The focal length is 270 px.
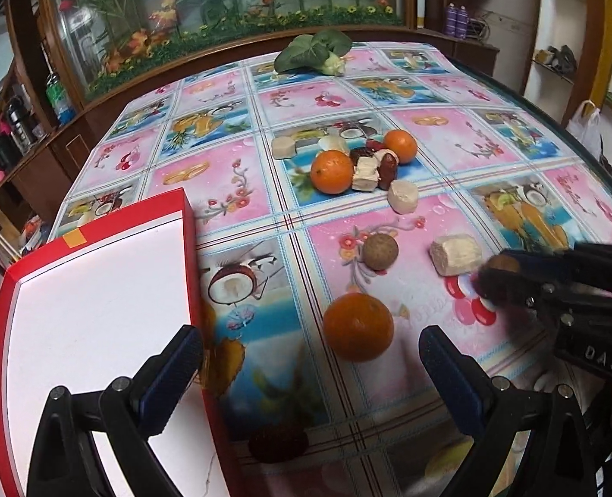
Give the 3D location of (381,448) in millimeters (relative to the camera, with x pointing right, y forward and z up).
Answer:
(36, 100, -99)

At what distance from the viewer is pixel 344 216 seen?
0.191 meters

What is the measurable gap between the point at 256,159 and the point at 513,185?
25.9cm

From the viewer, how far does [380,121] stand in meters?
0.272

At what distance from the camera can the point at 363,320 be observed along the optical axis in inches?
4.47

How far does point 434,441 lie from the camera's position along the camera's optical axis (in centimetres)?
9.6

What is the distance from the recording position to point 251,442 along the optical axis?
9.9 cm

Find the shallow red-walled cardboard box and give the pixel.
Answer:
[191, 235]

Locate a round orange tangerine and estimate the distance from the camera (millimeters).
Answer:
(359, 326), 113 millimeters

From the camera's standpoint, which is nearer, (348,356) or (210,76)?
(348,356)

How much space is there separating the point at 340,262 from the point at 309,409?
9.1cm

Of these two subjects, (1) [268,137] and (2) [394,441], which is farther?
(1) [268,137]

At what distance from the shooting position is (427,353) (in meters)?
0.098

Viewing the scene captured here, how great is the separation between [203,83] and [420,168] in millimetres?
448

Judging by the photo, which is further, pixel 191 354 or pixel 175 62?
pixel 175 62

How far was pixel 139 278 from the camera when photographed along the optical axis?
0.550 ft

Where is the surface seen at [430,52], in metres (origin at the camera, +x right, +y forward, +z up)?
(0.296, 0.457, 0.473)

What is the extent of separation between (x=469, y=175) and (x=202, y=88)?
0.474m

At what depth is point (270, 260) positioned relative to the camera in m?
0.175
